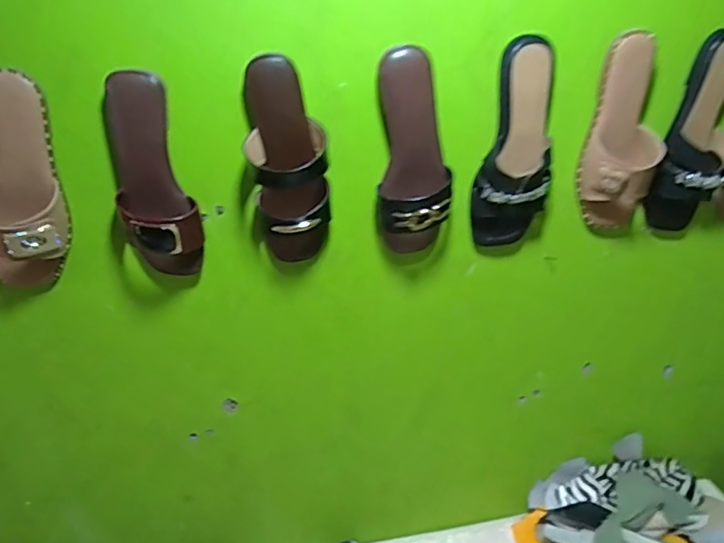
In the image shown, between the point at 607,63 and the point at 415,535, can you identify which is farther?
the point at 415,535

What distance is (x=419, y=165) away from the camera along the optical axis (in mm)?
617

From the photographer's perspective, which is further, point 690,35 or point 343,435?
point 343,435

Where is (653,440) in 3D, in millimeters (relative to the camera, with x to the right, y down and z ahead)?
(527, 304, 950)

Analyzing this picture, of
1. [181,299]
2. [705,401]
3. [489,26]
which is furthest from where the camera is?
[705,401]

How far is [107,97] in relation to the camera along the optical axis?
0.538 m

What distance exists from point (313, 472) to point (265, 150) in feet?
1.753

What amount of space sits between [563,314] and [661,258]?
16.2 cm

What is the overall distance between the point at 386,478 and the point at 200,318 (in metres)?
0.419

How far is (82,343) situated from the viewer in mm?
709

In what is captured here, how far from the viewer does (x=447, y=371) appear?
81.4cm

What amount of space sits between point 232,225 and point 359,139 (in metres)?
0.186

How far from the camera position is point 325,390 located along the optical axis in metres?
0.801

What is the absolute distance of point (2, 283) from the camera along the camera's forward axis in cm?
61.0

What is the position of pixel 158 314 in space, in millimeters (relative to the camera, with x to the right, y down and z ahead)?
(-267, 56, 689)

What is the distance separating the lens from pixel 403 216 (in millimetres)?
625

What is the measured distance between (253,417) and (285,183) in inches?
15.38

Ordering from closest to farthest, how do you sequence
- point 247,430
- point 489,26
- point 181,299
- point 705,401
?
point 489,26 < point 181,299 < point 247,430 < point 705,401

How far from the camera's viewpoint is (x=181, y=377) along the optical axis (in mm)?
743

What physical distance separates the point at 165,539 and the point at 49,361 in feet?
1.185

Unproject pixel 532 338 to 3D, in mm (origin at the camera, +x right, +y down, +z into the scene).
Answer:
(260, 103, 801)

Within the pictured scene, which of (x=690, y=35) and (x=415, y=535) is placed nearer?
(x=690, y=35)

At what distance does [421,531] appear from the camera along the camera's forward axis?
0.942 meters
